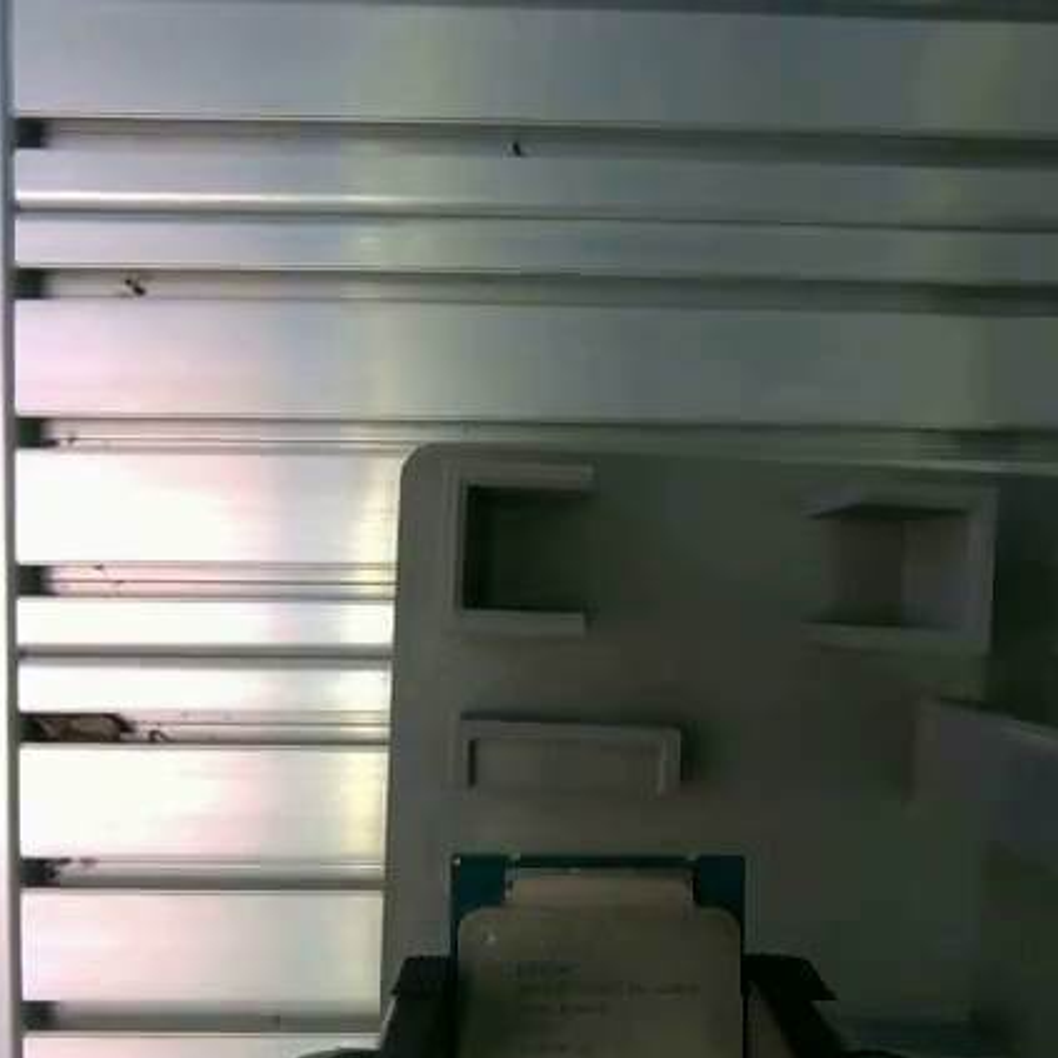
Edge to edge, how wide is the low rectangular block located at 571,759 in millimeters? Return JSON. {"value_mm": 17}
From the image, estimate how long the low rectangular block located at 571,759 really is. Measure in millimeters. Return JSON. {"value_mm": 55}
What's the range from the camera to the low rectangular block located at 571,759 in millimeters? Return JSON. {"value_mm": 251}
